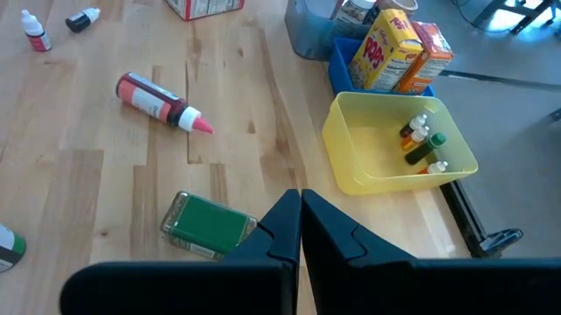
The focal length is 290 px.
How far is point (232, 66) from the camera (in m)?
0.431
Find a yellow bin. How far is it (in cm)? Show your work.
Location: (369, 116)
Opposite edges: (326, 145), (460, 133)
Span in the image = √((460 − 326)² + (145 − 133)²) = 135 px
True span ≈ 18.9 cm
Depth = focal length × true span ÷ span in the image = 290 × 18.9 ÷ 135 = 40.6 cm
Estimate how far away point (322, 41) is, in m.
0.457
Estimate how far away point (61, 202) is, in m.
0.275
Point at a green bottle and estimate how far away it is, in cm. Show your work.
Location: (415, 156)
Opposite edges: (407, 161), (444, 135)
Span in the image = √((444 − 407)² + (161 − 135)²) = 45 px
True span ≈ 6.4 cm
Depth = focal length × true span ÷ span in the image = 290 × 6.4 ÷ 45 = 41.2 cm
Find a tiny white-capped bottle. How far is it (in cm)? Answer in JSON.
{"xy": [38, 38], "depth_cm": 33.7}
